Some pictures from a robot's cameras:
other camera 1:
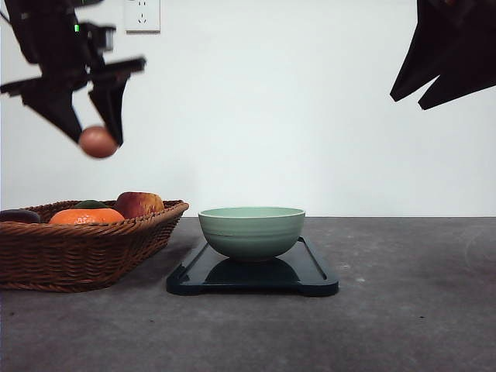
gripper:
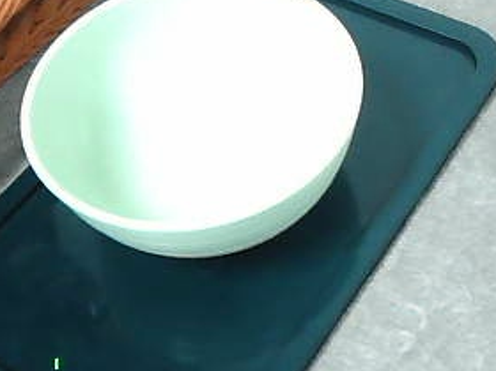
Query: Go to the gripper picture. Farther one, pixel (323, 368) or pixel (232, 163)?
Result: pixel (232, 163)
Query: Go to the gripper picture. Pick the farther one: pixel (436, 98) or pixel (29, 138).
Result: pixel (436, 98)
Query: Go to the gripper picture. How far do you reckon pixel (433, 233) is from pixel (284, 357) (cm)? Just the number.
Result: 8.7
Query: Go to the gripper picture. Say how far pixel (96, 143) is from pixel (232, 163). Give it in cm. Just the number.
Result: 5.9
